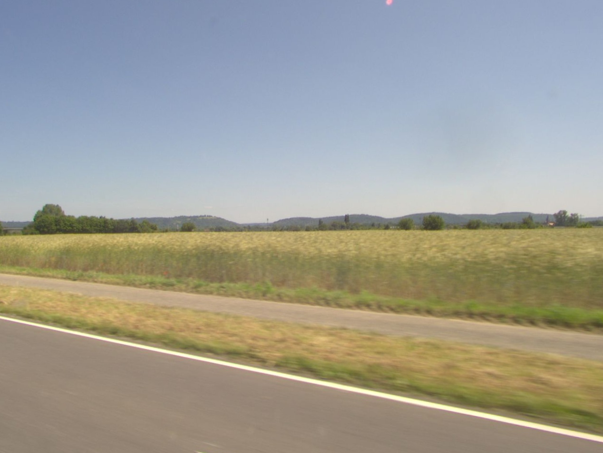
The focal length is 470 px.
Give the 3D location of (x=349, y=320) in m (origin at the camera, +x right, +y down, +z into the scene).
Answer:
(0.92, 1.79, 9.31)

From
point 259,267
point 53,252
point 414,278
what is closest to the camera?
point 414,278

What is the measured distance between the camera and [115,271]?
60.1 feet

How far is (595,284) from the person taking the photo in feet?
35.2

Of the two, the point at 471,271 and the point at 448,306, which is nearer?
the point at 448,306

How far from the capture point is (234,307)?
1062 cm

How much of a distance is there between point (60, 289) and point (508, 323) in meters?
11.1

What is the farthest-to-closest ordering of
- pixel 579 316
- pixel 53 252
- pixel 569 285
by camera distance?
1. pixel 53 252
2. pixel 569 285
3. pixel 579 316

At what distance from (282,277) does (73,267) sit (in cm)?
1118

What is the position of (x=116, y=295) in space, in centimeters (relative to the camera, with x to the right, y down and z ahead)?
(-508, 182, 1239)

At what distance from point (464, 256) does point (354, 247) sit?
4.63 metres

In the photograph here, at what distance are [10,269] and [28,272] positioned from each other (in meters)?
1.78

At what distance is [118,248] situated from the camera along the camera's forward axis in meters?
18.5

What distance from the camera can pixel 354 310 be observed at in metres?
10.7

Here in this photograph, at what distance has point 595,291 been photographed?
406 inches

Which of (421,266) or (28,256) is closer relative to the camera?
(421,266)

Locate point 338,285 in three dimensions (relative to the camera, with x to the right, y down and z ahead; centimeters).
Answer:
(103, 164, 1358)

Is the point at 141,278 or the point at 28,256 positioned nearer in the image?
the point at 141,278

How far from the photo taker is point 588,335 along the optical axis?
853 cm

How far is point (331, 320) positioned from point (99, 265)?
13.4 m

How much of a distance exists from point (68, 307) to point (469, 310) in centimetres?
833

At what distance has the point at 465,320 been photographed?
378 inches

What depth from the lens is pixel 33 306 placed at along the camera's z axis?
9564mm
